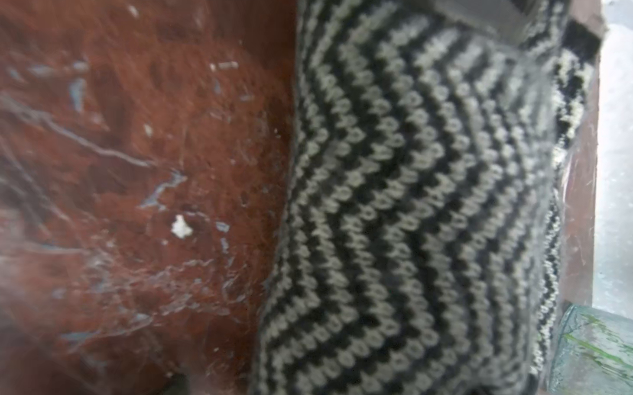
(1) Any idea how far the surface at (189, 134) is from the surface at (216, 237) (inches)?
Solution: 1.2 inches
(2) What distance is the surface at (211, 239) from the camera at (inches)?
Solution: 3.7 inches
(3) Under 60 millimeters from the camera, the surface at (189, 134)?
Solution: no
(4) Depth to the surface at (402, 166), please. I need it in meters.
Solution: 0.072 meters
